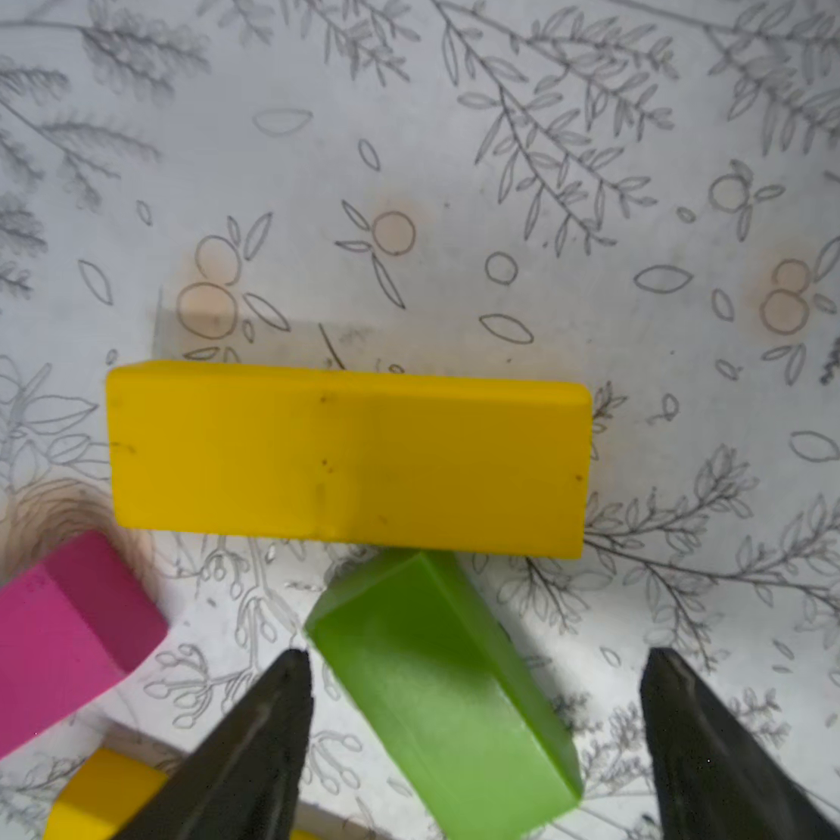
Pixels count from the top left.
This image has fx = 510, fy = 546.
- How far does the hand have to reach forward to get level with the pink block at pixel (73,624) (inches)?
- 0.4 inches
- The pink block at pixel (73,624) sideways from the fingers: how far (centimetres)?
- 8.4 centimetres left
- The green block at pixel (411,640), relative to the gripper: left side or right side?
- left
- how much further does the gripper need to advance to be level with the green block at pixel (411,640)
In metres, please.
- 0.006 metres
